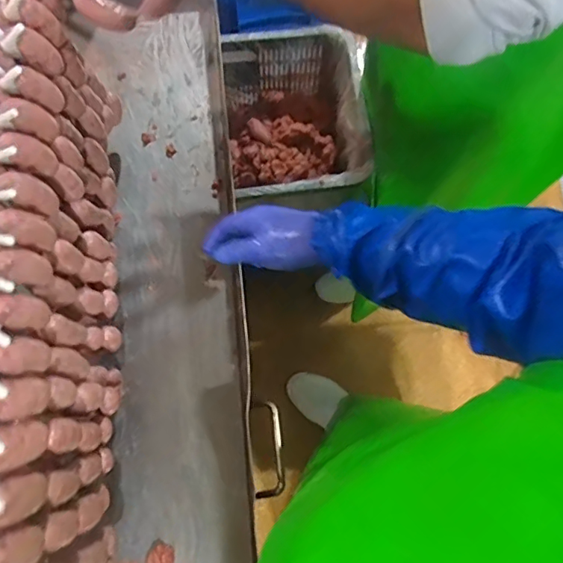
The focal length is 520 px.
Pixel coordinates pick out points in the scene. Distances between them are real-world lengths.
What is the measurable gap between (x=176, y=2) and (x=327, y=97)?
0.416 m

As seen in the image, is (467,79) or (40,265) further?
(467,79)

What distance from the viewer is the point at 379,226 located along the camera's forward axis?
1.528 feet

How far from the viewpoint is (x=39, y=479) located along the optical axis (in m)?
0.421

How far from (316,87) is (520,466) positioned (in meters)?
1.113

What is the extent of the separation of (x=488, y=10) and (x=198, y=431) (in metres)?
0.579

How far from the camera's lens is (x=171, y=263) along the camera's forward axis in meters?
0.756

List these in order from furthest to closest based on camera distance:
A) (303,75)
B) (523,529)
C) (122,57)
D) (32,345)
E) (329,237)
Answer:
(303,75) → (122,57) → (329,237) → (32,345) → (523,529)

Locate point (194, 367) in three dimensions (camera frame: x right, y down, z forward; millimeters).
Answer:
(-121, 120, 721)

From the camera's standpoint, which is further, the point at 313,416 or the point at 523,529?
the point at 313,416

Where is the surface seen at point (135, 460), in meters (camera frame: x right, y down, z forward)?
(-0.191, 0.235, 0.679)

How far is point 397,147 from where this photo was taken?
72.0 cm

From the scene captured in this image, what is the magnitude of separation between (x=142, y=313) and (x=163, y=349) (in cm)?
6.0

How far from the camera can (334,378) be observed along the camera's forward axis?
1357 millimetres

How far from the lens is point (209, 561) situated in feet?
2.142

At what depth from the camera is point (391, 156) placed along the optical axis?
74.2cm

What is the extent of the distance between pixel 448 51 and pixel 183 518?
60.6 centimetres

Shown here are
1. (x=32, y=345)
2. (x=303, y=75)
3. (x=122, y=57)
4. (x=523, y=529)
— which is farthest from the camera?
(x=303, y=75)

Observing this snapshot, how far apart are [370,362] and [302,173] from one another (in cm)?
55.7

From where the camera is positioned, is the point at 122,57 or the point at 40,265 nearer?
the point at 40,265

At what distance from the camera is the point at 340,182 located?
995mm

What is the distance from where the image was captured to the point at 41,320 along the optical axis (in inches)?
17.96

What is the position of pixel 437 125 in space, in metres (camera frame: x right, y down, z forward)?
(0.192, -0.192, 0.639)
